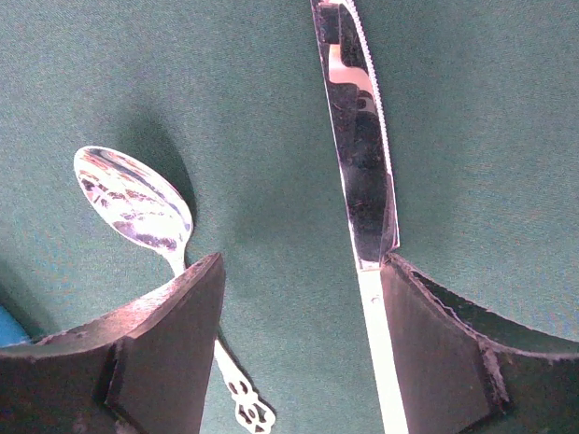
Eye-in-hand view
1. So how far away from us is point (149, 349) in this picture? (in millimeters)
80mm
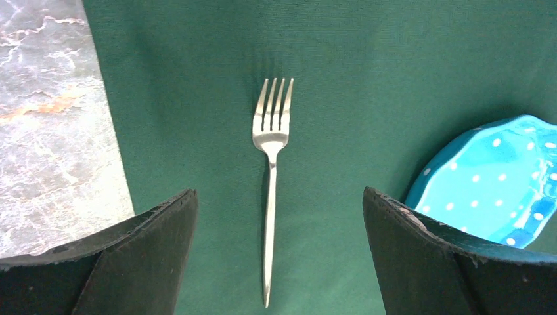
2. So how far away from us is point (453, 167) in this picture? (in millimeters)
263mm
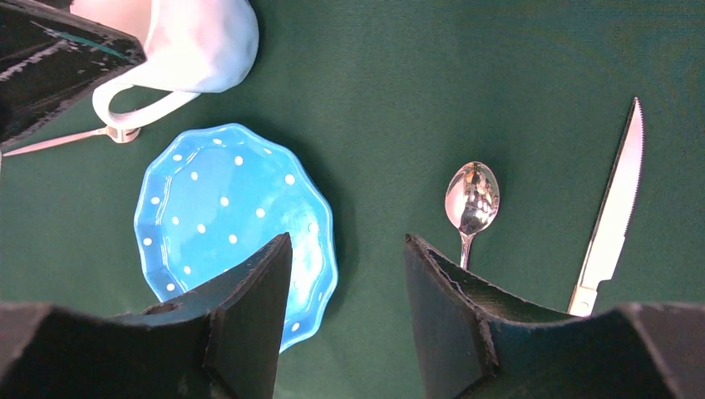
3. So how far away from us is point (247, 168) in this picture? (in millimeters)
294mm
